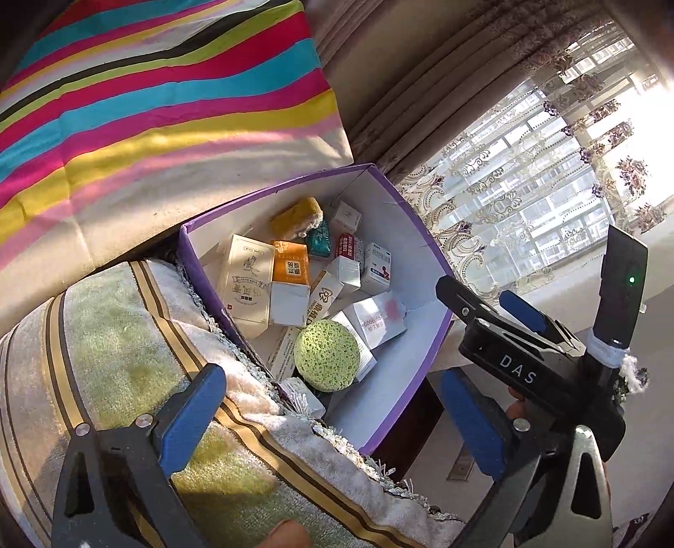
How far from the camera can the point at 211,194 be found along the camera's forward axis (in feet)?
0.645

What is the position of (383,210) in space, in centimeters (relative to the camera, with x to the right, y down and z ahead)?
(8.0, -12.7, 38.5)

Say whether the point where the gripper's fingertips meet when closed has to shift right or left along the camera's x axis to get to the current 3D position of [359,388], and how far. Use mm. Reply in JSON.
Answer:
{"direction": "right", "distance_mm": 35}

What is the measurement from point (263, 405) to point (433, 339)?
0.815ft

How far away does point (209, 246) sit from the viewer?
0.239 meters

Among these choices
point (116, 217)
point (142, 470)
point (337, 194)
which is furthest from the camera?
point (337, 194)

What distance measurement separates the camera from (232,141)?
0.755ft

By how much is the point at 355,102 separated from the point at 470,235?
68.5cm

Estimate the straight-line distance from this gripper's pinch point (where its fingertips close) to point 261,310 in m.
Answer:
0.138

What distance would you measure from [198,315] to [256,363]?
0.164ft

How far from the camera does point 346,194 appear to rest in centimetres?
40.1

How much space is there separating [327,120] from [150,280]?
1.056 feet

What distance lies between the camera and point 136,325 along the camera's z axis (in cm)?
9.7

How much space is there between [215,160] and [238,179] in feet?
0.108

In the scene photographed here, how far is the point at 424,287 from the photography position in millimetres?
406

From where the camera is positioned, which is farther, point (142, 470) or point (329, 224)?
point (329, 224)

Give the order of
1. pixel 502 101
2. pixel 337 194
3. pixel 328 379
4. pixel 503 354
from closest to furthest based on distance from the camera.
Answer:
pixel 503 354 < pixel 328 379 < pixel 337 194 < pixel 502 101

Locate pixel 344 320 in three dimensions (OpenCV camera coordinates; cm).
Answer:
(1.5, 3.5, 31.9)

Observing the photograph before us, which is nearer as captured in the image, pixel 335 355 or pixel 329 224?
pixel 335 355

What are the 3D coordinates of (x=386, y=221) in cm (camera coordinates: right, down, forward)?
(8.5, -11.1, 39.3)

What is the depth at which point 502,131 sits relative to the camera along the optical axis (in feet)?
2.234

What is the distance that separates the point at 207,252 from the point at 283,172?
0.117m

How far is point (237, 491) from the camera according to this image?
0.067 metres

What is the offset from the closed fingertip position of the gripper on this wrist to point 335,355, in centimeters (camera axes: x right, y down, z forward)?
(0.3, 3.3, 14.4)

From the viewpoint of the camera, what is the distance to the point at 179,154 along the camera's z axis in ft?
0.620

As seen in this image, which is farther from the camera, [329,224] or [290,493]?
[329,224]

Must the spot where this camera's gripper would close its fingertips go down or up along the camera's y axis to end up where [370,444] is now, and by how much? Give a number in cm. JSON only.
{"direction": "down", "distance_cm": 9.9}
